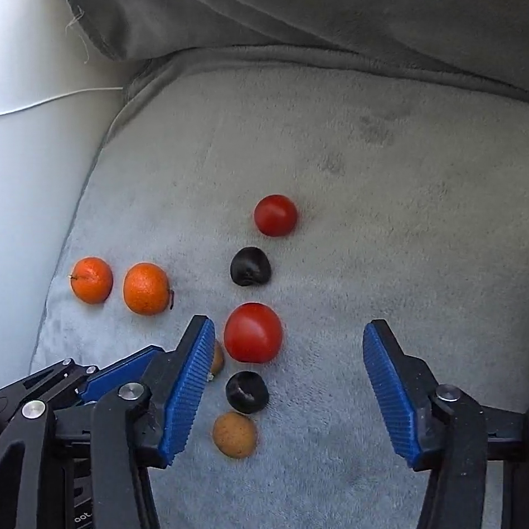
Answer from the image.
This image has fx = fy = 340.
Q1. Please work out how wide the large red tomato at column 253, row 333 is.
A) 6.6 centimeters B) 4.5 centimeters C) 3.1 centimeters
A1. C) 3.1 centimeters

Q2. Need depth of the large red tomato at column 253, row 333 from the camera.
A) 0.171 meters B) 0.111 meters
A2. A) 0.171 meters

